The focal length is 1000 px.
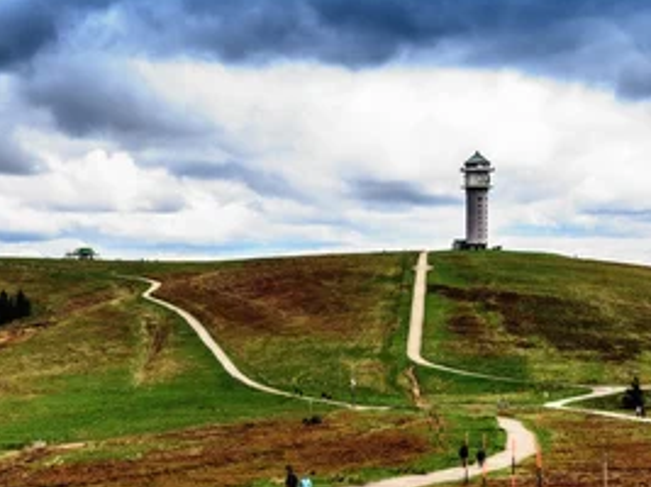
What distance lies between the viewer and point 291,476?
1957 inches

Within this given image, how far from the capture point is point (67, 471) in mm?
66367

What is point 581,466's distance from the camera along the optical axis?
6194 cm

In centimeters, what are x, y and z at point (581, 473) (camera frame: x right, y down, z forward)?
(1443, 1327, 5890)

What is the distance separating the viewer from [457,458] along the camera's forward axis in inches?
2602

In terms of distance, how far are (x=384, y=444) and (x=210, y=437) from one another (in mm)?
15096

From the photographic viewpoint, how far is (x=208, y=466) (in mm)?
64684

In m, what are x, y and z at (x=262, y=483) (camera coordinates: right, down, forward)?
(-3.50, 13.44, 55.09)

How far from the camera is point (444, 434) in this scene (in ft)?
246

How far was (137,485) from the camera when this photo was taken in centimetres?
5760

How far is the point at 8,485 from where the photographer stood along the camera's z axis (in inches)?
2441

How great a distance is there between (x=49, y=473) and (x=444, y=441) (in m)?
27.8

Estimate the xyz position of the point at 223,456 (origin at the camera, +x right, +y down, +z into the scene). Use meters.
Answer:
(-7.00, 14.75, 67.83)

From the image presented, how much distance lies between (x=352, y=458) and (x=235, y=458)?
311 inches

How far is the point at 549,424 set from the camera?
8249 centimetres
